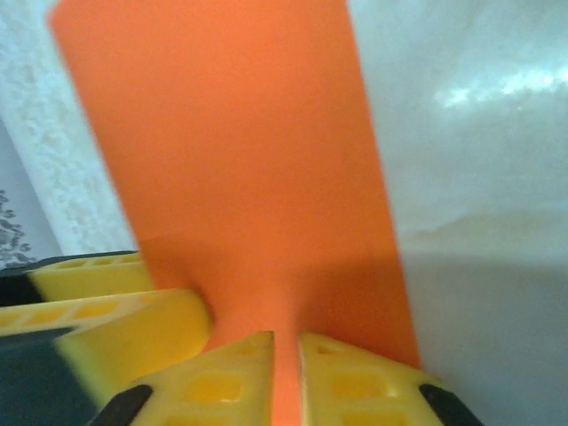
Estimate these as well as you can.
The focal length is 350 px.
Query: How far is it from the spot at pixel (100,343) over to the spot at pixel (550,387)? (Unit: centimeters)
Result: 8.8
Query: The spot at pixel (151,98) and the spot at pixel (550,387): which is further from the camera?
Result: spot at pixel (151,98)
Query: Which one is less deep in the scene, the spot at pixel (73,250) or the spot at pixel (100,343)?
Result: spot at pixel (100,343)
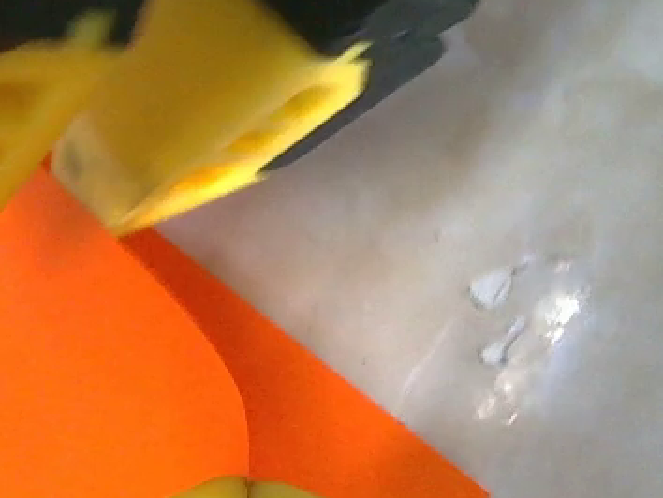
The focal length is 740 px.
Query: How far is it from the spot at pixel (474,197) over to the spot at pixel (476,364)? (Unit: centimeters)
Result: 3.2
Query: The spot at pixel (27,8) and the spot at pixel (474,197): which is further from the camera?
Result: spot at pixel (474,197)
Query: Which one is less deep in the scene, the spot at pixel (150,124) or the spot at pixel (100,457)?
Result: spot at pixel (150,124)
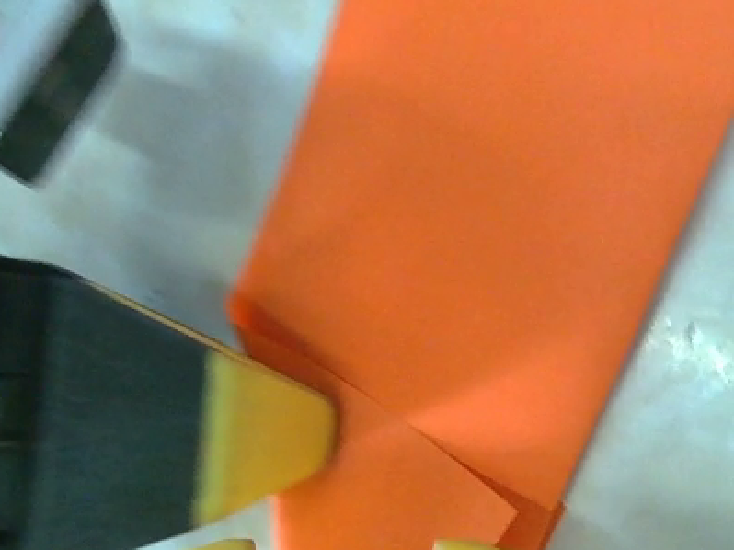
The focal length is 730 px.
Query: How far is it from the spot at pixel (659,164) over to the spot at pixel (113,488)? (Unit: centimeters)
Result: 12.2
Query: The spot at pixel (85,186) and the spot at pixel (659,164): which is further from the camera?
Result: spot at pixel (85,186)
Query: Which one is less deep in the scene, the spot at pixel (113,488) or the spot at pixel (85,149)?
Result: spot at pixel (113,488)
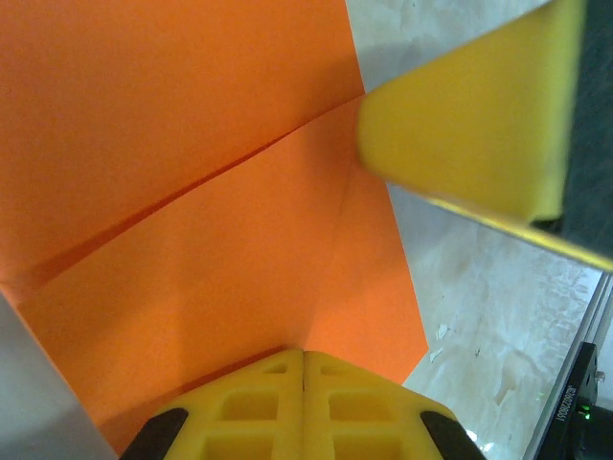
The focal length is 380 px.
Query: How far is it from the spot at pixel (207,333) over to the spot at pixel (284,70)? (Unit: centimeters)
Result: 6.3
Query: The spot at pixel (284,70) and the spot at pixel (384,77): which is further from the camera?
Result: spot at pixel (384,77)
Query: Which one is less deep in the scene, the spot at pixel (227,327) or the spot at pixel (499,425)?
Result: spot at pixel (227,327)
